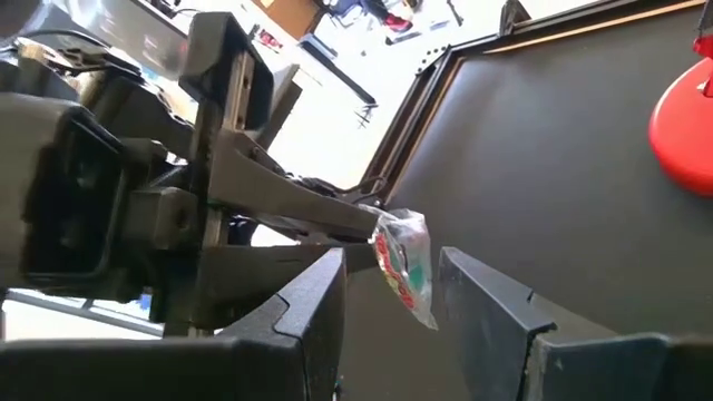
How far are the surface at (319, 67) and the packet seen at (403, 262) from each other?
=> It comes to 108.1 inches.
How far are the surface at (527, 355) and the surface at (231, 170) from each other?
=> It comes to 4.4 inches.
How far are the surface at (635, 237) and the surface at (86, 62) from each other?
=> It comes to 21.0 inches.
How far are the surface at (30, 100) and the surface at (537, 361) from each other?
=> It comes to 5.1 inches.
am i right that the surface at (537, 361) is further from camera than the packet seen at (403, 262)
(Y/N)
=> N
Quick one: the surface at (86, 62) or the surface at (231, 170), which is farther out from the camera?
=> Probably the surface at (86, 62).
